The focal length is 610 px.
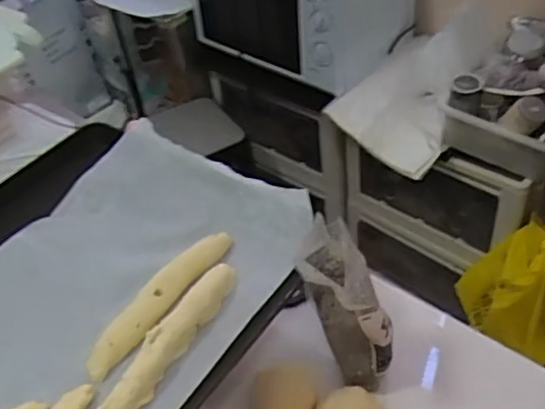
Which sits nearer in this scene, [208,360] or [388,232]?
[208,360]

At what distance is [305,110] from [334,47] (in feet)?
0.56

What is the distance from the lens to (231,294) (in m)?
0.63

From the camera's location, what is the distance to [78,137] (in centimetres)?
82.7

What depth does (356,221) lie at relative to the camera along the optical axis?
1743 mm

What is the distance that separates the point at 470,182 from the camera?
132.9 centimetres

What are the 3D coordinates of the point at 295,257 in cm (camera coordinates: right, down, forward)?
(2.3, 5.3, 60.8)

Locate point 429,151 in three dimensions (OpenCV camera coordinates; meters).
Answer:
(0.333, -0.113, 1.289)

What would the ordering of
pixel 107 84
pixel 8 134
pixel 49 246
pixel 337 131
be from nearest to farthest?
pixel 49 246, pixel 8 134, pixel 337 131, pixel 107 84

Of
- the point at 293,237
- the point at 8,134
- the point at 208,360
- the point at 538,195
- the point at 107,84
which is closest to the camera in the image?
the point at 208,360

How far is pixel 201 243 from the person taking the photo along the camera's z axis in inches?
26.35

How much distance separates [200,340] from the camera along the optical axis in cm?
60.2

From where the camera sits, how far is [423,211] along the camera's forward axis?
150.5 centimetres

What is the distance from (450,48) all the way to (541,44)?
19.9 centimetres

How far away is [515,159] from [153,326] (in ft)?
2.97

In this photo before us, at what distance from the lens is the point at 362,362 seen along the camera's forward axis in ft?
2.12

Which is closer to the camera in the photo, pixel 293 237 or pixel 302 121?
pixel 293 237

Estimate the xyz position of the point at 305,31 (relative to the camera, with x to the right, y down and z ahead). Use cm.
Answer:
(7.8, -41.0, 145.1)

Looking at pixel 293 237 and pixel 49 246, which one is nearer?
pixel 293 237

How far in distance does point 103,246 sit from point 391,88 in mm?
978

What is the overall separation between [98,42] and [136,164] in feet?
5.80

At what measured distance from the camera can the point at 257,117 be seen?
1.76 metres

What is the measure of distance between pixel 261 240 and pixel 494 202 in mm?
820
